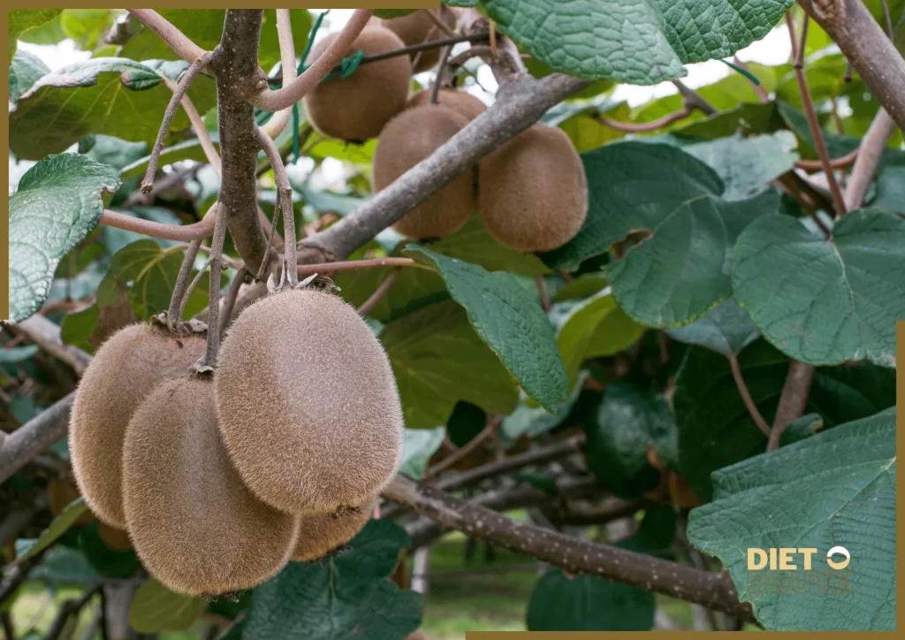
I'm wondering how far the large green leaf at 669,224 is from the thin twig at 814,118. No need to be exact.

8 centimetres

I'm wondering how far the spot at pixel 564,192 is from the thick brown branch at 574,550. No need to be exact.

15 centimetres

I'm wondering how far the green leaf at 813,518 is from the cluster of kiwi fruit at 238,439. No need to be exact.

20 centimetres

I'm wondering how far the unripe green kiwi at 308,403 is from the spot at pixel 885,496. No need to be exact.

21 centimetres

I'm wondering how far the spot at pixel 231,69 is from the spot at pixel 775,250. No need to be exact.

24 centimetres

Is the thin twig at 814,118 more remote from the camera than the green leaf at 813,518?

Yes

